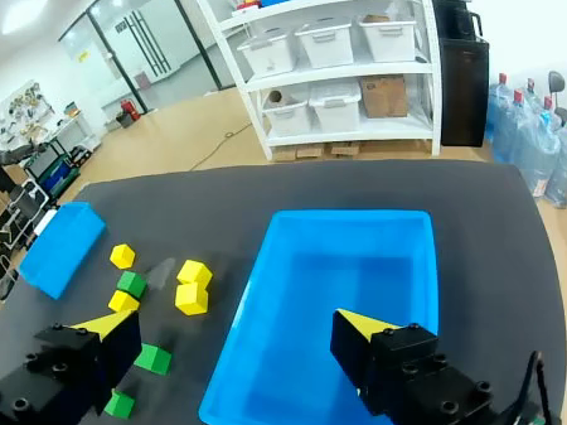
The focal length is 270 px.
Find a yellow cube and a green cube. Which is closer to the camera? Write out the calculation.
Yellow cube: pixel (190, 295), depth ≈ 31.8 cm
Green cube: pixel (131, 283), depth ≈ 37.4 cm
Compare the depths: 31.8 < 37.4
Closer to the camera: yellow cube
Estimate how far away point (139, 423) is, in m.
0.243
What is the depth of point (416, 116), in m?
1.304
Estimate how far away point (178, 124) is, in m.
2.972
